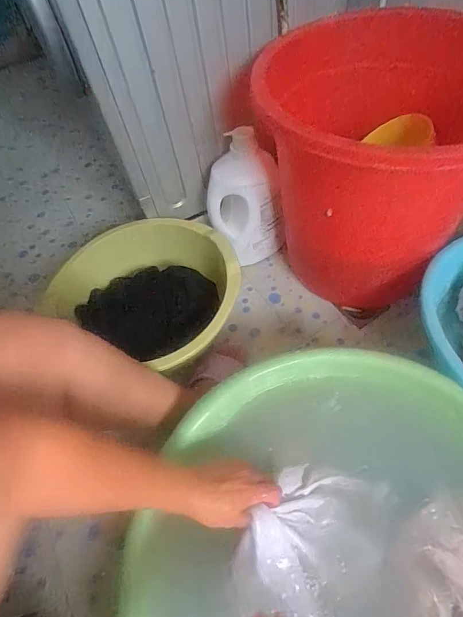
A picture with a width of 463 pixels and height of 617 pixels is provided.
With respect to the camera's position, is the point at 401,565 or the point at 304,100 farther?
the point at 304,100

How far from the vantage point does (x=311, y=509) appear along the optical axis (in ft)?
1.662

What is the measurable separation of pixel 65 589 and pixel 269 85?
37.73 inches

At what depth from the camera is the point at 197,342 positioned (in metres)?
0.681

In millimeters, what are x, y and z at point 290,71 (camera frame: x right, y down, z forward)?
(110, -443, 660)

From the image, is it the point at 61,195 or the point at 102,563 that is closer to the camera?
the point at 102,563

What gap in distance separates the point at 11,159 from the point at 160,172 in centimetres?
61.1

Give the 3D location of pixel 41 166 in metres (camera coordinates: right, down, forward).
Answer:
(-0.693, -0.525, 1.366)

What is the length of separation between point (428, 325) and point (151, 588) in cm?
54.9

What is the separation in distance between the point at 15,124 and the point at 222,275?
1048 mm

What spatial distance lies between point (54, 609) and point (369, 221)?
981mm

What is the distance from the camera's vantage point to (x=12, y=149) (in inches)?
55.28

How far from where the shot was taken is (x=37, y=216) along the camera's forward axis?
1166 millimetres

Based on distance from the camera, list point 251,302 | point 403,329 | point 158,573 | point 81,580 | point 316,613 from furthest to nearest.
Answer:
1. point 251,302
2. point 403,329
3. point 81,580
4. point 158,573
5. point 316,613

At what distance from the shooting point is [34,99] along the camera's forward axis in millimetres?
1221

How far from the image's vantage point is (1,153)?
4.567ft

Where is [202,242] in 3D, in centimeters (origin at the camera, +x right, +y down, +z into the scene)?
(-6.4, -15.5, 85.0)

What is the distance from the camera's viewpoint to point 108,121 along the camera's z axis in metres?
1.083

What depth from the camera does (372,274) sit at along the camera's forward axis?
3.143 ft

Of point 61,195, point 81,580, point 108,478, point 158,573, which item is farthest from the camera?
point 61,195

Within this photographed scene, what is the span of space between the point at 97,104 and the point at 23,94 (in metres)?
0.392

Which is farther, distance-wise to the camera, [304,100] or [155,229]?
[155,229]

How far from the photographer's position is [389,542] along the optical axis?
1.601ft
